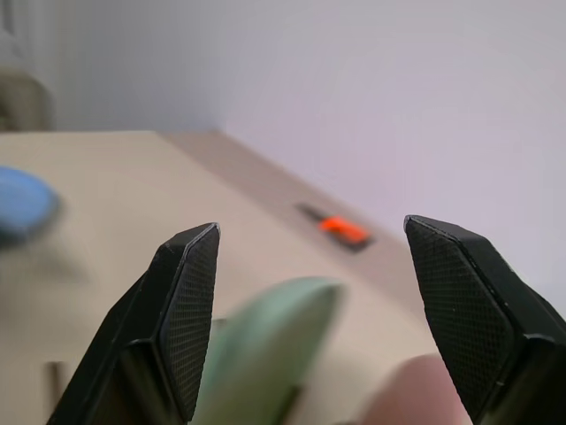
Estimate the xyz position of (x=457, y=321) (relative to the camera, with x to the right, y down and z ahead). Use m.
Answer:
(0.038, 0.023, 0.074)

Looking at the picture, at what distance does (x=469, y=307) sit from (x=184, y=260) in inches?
2.28

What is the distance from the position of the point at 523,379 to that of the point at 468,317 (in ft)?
0.04

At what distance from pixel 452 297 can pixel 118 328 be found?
0.220 ft

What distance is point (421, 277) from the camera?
3.70 inches

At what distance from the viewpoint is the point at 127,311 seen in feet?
0.20

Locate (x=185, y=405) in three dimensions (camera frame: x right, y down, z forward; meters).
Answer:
(-0.018, 0.038, 0.067)

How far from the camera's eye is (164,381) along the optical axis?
0.202 ft

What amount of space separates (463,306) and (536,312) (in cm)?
1.4

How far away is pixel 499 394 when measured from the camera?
0.203ft

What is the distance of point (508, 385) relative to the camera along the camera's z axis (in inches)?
2.37

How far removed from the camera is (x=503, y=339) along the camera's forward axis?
0.06 m

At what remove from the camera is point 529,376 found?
5.7cm

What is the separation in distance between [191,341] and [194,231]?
0.03 meters

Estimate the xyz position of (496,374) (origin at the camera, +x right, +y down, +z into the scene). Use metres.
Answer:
(0.039, 0.029, 0.062)

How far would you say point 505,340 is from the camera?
0.193ft

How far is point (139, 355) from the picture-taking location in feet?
0.19
